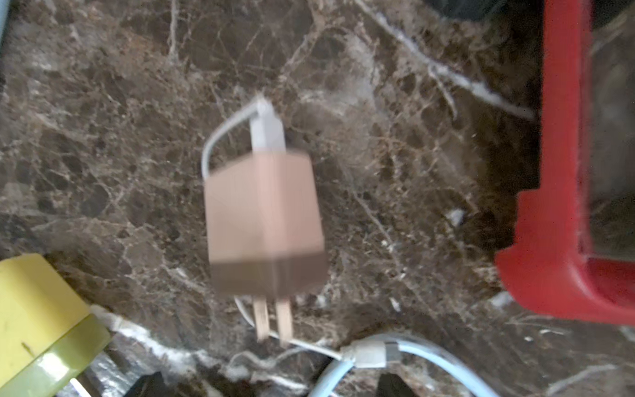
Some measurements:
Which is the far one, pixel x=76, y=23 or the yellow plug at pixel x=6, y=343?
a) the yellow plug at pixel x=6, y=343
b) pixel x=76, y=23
b
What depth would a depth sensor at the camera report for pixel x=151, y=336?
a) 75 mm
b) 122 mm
b
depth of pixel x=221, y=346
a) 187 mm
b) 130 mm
b
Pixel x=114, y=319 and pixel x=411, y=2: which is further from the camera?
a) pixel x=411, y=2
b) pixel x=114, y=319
a
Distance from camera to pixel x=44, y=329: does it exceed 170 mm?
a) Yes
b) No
b
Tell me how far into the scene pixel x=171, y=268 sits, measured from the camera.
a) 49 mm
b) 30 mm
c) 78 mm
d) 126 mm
d
